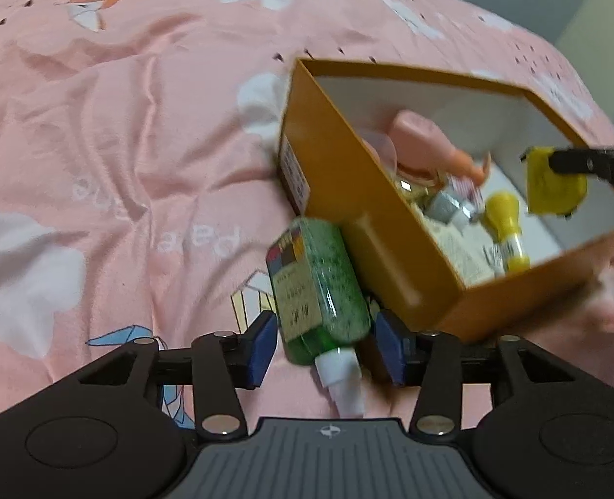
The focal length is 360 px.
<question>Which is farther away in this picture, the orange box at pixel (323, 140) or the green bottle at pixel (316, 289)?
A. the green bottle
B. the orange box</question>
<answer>B</answer>
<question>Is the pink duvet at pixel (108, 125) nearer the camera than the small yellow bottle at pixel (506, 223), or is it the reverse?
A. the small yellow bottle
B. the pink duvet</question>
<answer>B</answer>
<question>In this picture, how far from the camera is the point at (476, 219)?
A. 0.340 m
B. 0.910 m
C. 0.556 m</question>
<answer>A</answer>
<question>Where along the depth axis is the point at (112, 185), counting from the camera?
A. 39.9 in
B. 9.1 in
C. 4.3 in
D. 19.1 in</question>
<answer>B</answer>
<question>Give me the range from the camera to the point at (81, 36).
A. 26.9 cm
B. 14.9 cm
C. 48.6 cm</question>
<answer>A</answer>
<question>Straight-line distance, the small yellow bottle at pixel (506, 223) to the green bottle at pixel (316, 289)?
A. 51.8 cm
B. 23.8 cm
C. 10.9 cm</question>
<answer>B</answer>
